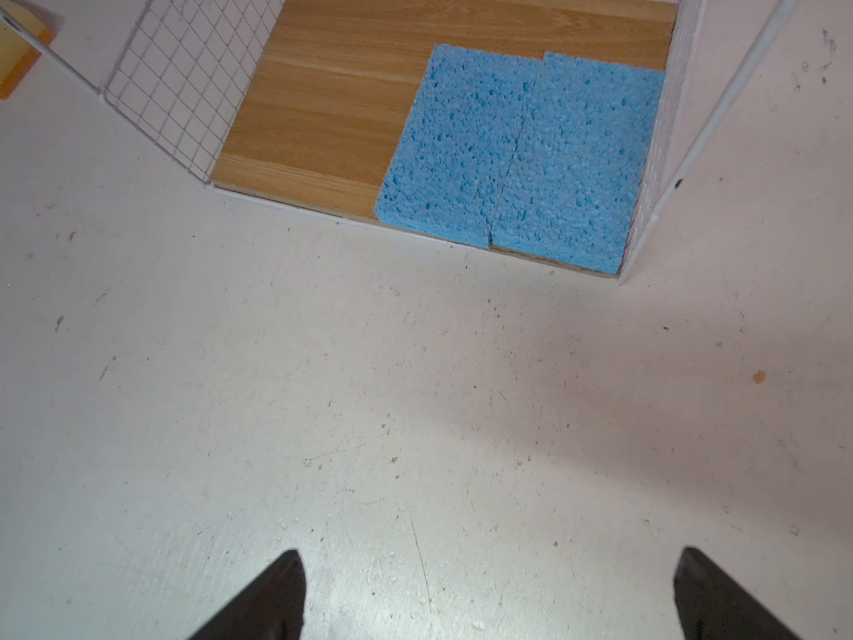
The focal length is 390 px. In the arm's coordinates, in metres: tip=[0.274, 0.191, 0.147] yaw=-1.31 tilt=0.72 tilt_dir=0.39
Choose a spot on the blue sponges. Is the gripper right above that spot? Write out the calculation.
Blue sponges: at (455, 143)
Going straight down, the gripper lands at: (507, 502)
Gap right in the picture: about -0.027 m
Gap up in the picture: about 0.203 m
Picture right, in the arm's axes = (cos(yaw), sin(yaw)) = (cos(-1.31), sin(-1.31)) = (0.258, -0.966)
Picture up, in the arm's axes = (-sin(yaw), cos(yaw)) = (0.966, 0.258)
Move = gap right * picture right + gap up * picture up = -0.027 * (0.258, -0.966) + 0.203 * (0.966, 0.258) = (0.189, 0.078) m
Goal = tip + move = (0.274, 0.191) + (0.189, 0.078) = (0.463, 0.269) m
Distance to move = sqrt(0.189^2 + 0.078^2) = 0.204 m
Lined up (within 0.02 m)? 0.204 >= 0.02, so no
